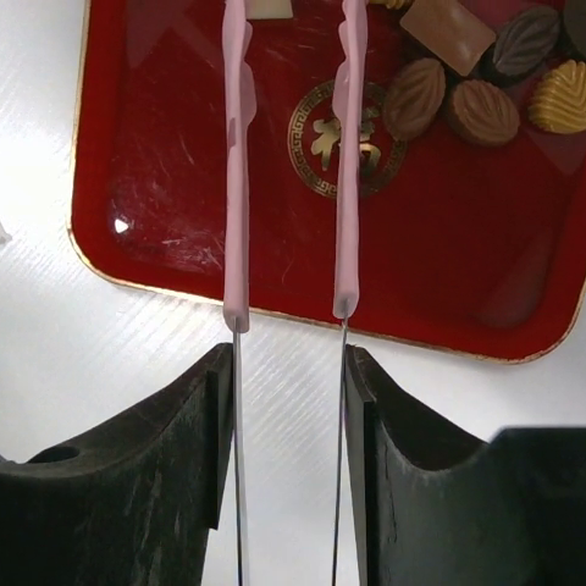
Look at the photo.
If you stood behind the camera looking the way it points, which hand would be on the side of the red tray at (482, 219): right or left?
Right
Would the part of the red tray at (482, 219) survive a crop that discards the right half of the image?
No
